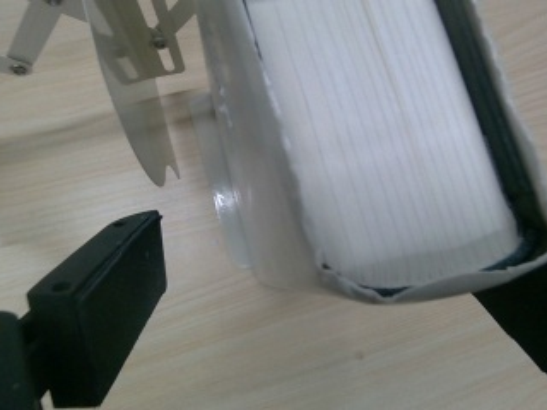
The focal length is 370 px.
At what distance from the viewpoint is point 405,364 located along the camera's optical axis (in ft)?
0.83

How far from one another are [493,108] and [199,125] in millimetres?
237

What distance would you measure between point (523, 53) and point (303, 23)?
346 millimetres

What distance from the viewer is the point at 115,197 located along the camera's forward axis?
0.854 feet

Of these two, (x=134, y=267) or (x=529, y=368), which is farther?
(x=529, y=368)

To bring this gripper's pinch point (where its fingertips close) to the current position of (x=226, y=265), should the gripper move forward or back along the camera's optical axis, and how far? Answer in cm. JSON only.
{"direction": "forward", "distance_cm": 14.4}

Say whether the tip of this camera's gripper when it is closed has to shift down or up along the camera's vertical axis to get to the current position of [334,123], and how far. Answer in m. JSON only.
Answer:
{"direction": "up", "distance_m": 0.021}

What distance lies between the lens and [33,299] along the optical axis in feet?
0.20

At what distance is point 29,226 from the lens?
251 millimetres

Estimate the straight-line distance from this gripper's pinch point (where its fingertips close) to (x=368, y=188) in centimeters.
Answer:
5.5

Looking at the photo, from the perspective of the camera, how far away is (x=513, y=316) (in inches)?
3.22

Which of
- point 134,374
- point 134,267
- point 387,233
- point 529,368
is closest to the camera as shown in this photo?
point 387,233

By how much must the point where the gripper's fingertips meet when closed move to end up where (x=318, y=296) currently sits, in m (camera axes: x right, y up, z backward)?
(0.020, -0.056, -0.145)

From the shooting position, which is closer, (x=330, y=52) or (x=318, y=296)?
(x=330, y=52)

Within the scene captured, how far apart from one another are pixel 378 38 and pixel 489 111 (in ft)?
0.08

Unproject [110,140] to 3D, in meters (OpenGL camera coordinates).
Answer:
(-0.117, 0.046, -0.268)

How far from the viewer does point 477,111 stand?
2.50 inches

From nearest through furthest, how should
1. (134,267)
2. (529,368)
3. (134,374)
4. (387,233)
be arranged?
(387,233), (134,267), (134,374), (529,368)

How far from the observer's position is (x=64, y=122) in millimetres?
268

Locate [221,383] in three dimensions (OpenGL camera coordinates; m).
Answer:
(-0.034, -0.117, -0.242)

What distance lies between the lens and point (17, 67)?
0.690 ft

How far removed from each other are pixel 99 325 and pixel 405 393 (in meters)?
0.24

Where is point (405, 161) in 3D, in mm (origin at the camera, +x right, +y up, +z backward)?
(22, 7, -61)

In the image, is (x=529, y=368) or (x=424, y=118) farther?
(x=529, y=368)

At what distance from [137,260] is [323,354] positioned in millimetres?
200

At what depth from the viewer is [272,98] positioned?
0.201 ft

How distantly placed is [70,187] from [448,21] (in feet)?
0.85
